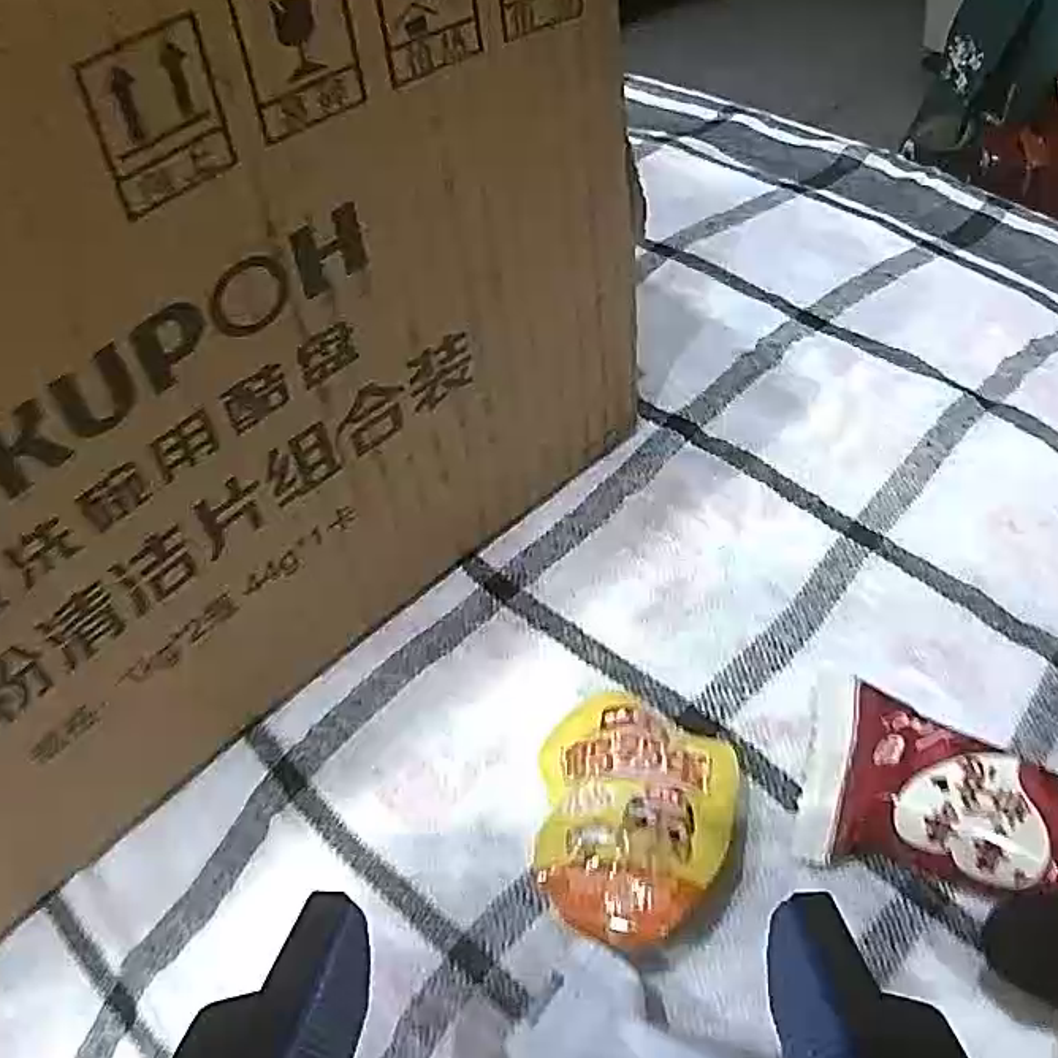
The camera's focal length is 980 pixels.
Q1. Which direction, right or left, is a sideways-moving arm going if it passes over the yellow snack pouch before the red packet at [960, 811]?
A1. right

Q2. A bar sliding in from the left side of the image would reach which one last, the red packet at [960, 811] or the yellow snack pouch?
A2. the red packet

